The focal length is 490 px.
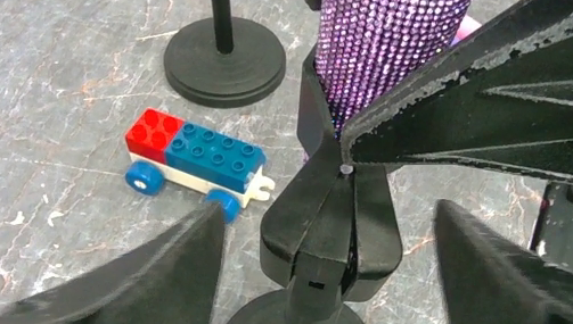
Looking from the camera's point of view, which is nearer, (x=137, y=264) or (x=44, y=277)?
(x=137, y=264)

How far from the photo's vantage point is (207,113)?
447 millimetres

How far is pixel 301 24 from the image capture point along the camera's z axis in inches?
20.81

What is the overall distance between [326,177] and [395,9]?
49mm

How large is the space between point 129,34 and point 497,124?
457 mm

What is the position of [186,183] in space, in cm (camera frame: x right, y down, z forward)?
(-7.5, 1.6, 38.4)

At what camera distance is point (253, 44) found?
0.479 meters

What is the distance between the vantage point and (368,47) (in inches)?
4.87

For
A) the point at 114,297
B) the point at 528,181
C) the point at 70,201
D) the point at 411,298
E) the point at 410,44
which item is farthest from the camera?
the point at 528,181

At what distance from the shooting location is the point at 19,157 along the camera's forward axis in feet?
1.344

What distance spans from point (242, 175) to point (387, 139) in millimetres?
247

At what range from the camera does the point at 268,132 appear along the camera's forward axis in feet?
1.434

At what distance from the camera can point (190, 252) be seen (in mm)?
115

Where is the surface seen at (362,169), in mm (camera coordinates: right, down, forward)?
(22, 2, 138)

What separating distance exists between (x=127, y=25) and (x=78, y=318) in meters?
0.488

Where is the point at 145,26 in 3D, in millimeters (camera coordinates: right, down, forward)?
(-142, -138, 511)

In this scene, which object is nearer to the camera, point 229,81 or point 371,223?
point 371,223

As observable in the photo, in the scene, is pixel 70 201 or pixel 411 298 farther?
pixel 70 201

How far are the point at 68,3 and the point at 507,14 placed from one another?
0.526 m

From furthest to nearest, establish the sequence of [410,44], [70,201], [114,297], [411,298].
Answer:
[70,201], [411,298], [410,44], [114,297]

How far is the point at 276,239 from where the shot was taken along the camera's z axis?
131mm

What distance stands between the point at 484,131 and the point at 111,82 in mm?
412

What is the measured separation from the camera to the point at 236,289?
0.352 meters
